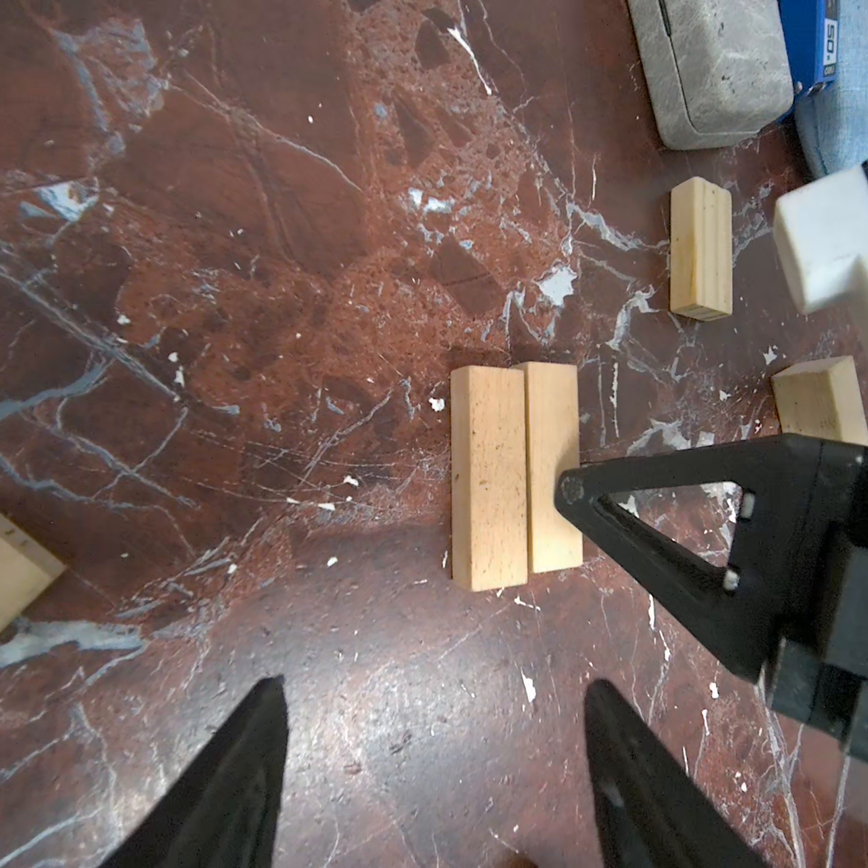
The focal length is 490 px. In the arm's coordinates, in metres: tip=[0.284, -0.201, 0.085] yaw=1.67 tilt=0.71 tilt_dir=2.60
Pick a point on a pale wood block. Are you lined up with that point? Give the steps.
Pale wood block: at (817, 387)
Where the gripper would land, going straight down: (329, 615)
Offset right in the picture ≈ 0.257 m
Offset up in the picture ≈ 0.087 m
Picture right, in the arm's axes = (cos(yaw), sin(yaw)) = (cos(1.67), sin(1.67)) = (-0.099, 0.995)
Picture up, in the arm's axes = (-sin(yaw), cos(yaw)) = (-0.995, -0.099)
Move = offset right × picture right + offset up × picture up = 0.257 × (-0.099, 0.995) + 0.087 × (-0.995, -0.099) = (-0.112, 0.247) m
Goal = tip + move = (0.284, -0.201) + (-0.112, 0.247) = (0.172, 0.046) m
Distance to move = √((-0.112)² + 0.247²) = 0.271 m
Lined up (within 0.02 m)? 0.271 ≥ 0.02, so no
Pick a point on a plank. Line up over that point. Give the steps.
Plank: at (552, 381)
Where the gripper would land, going straight down: (329, 615)
Offset right in the picture ≈ 0.081 m
Offset up in the picture ≈ 0.077 m
Picture right, in the arm's axes = (cos(yaw), sin(yaw)) = (cos(1.67), sin(1.67)) = (-0.099, 0.995)
Picture up, in the arm's axes = (-sin(yaw), cos(yaw)) = (-0.995, -0.099)
Move = offset right × picture right + offset up × picture up = 0.081 × (-0.099, 0.995) + 0.077 × (-0.995, -0.099) = (-0.085, 0.073) m
Goal = tip + move = (0.284, -0.201) + (-0.085, 0.073) = (0.199, -0.128) m
Distance to move = √((-0.085)² + 0.073²) = 0.112 m
Lined up already (within 0.02 m)? 0.112 ≥ 0.02, so no
